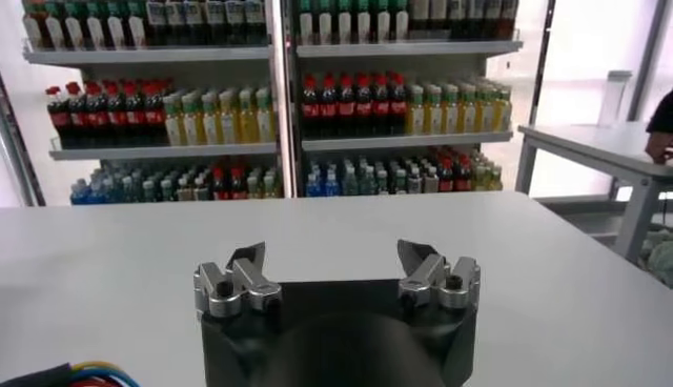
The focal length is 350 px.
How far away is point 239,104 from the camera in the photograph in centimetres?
141.4

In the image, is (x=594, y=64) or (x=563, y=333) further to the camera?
(x=594, y=64)

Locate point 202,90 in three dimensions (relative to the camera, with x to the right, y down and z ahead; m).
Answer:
(-0.590, -0.455, 1.484)

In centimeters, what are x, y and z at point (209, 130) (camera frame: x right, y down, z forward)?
(-51.9, -26.5, 138.4)

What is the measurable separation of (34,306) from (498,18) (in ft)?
5.167

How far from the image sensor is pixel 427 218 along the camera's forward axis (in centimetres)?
56.0

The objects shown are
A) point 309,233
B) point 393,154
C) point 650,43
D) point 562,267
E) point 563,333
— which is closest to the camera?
point 563,333

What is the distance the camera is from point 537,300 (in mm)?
371

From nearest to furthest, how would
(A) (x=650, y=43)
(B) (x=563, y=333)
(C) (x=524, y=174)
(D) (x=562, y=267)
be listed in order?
1. (B) (x=563, y=333)
2. (D) (x=562, y=267)
3. (C) (x=524, y=174)
4. (A) (x=650, y=43)

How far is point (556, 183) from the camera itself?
2.218 metres

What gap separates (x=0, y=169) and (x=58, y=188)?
0.276 metres

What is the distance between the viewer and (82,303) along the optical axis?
1.227ft

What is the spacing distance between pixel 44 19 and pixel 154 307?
145.2 centimetres

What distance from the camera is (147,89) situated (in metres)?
1.337

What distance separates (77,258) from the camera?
0.462 m

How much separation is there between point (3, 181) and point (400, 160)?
2288mm

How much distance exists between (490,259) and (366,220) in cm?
19.2

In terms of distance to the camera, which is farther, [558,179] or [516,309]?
[558,179]

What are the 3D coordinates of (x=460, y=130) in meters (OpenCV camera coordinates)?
(0.496, -0.276, 1.445)

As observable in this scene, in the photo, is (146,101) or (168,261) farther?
(146,101)

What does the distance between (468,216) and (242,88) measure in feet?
4.091

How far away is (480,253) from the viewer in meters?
0.458

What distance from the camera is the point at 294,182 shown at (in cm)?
135.2
